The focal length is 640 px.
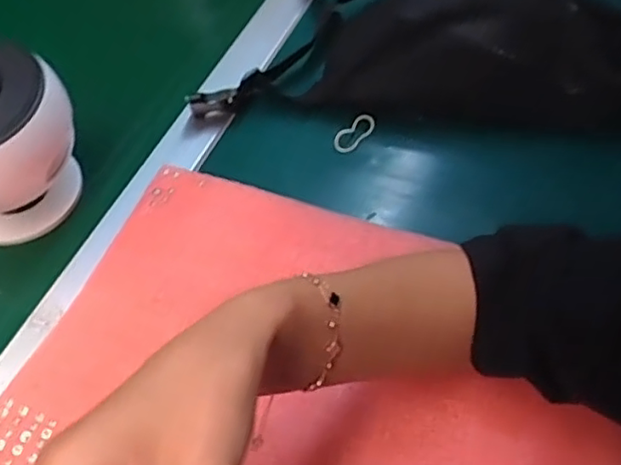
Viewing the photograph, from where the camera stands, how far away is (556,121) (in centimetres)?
49.3

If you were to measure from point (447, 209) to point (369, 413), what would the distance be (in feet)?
0.573

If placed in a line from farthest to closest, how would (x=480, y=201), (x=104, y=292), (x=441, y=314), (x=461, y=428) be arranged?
(x=480, y=201) → (x=104, y=292) → (x=461, y=428) → (x=441, y=314)

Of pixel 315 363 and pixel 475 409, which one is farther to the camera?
pixel 475 409

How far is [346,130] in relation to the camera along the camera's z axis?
499 millimetres

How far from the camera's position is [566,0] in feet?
1.565

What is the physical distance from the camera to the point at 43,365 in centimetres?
39.2

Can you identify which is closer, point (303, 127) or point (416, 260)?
point (416, 260)

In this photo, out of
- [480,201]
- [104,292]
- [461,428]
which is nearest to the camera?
[461,428]

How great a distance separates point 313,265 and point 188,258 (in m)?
0.085

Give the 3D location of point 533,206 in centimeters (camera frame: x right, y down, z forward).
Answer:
(17.3, -2.0, 49.7)

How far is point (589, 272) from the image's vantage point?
0.312 meters

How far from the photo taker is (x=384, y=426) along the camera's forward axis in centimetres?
37.6

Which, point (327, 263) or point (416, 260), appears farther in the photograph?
point (327, 263)

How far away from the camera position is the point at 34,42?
138.4 centimetres

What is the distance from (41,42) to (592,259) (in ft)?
4.468

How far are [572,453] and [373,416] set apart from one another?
111 mm

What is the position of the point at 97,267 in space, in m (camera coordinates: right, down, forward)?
(-0.145, 0.024, 0.432)

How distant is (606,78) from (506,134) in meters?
0.083

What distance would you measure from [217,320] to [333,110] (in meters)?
0.297

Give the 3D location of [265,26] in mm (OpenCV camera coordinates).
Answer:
(-47, -217, 673)

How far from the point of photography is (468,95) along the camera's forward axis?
48.1cm

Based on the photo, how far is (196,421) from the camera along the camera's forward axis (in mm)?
206
